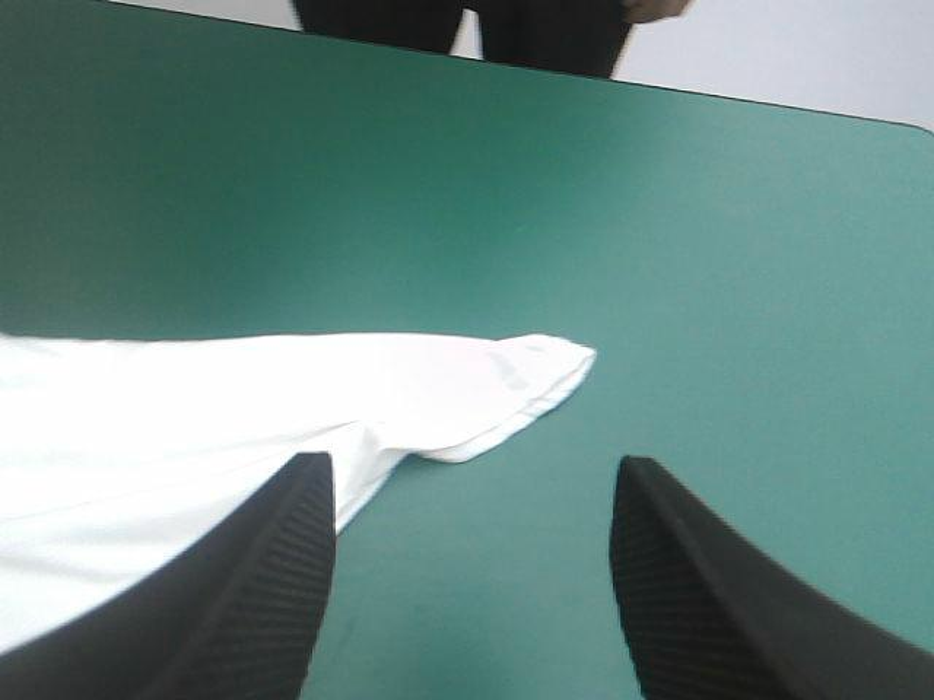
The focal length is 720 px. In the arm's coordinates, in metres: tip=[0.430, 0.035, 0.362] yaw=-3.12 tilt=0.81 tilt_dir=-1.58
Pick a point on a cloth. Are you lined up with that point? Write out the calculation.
Cloth: pixel (134, 444)
Where the gripper would land if lowered straight down: (443, 613)
Offset right in the image ≈ -0.178 m
Offset up in the image ≈ 0.086 m
Image right, in the arm's axes = (cos(yaw), sin(yaw)) = (cos(-3.12), sin(-3.12)) = (-1.000, -0.022)
Image up, in the arm's axes = (-sin(yaw), cos(yaw)) = (0.022, -1.000)
Move = offset right × image right + offset up × image up = -0.178 × (-1.000, -0.022) + 0.086 × (0.022, -1.000) = (0.180, -0.082) m
Goal = tip + move = (0.430, 0.035) + (0.180, -0.082) = (0.610, -0.047) m
Length of the move = √(0.180² + (-0.082)²) = 0.198 m
Lined up (within 0.02 m)? 0.198 ≥ 0.02, so no
